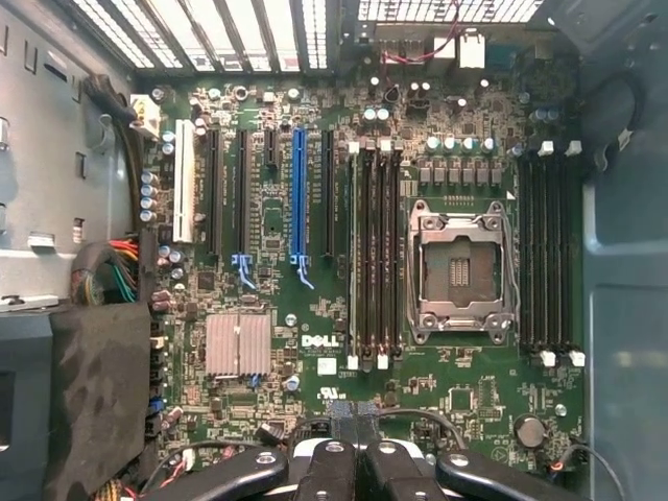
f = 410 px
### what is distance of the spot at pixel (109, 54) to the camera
About 26.6cm

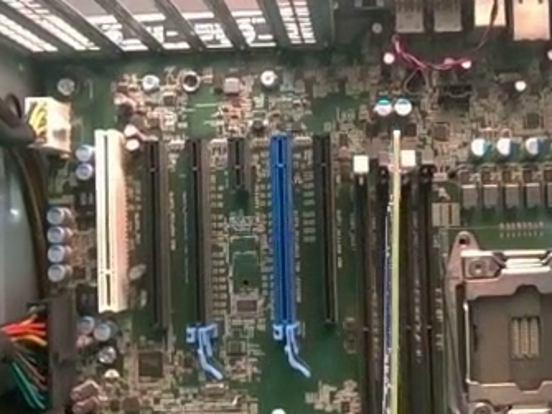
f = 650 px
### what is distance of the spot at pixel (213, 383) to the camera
About 32.1cm

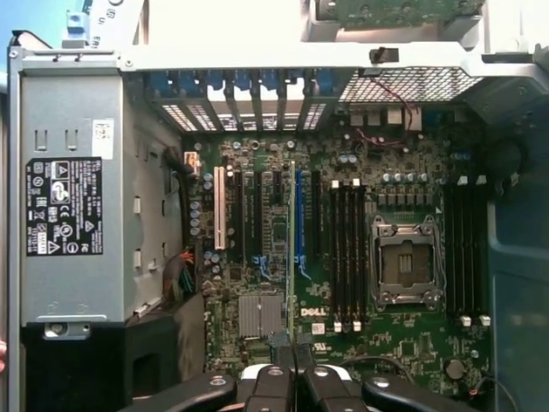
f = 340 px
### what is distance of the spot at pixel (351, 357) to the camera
About 36.4cm

